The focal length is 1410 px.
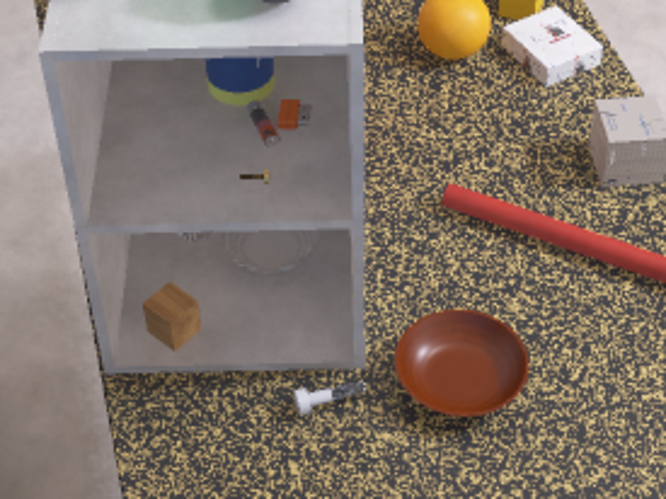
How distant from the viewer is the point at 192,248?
142.0cm

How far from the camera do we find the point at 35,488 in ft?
7.020

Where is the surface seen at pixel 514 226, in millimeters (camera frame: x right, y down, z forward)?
(182, -23, 1426)

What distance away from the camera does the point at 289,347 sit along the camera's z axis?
1.332 m

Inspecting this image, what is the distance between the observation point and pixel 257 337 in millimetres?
1341

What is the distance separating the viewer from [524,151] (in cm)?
152.1

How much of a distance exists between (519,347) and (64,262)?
130.3 centimetres

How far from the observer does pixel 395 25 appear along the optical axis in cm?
167.2

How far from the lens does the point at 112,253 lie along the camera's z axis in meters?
1.317

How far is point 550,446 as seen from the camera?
4.152 ft

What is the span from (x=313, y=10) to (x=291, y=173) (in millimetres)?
191

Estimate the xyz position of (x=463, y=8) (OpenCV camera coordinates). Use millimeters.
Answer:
(147, -270, 1574)
